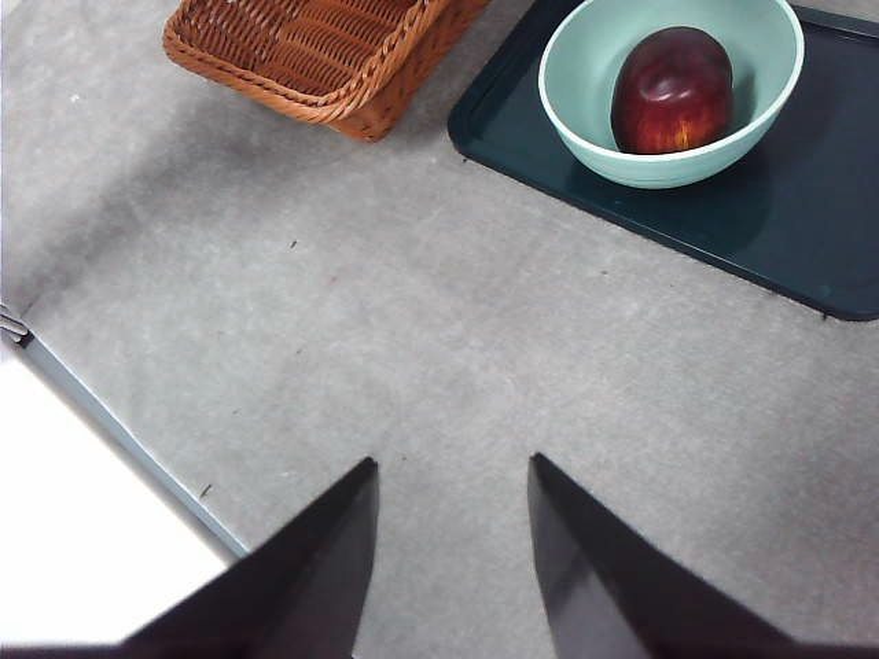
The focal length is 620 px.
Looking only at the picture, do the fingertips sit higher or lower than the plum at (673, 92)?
Lower
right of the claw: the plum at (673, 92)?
Yes
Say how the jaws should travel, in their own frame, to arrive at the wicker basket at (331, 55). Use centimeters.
Left 8.5 centimeters, up 9.3 centimeters, forward 38.4 centimeters
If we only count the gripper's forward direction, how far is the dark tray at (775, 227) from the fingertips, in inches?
7.8 inches
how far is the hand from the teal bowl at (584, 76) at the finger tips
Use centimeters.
28.8 centimeters
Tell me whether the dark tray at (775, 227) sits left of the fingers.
No
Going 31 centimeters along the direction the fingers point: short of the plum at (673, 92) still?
No
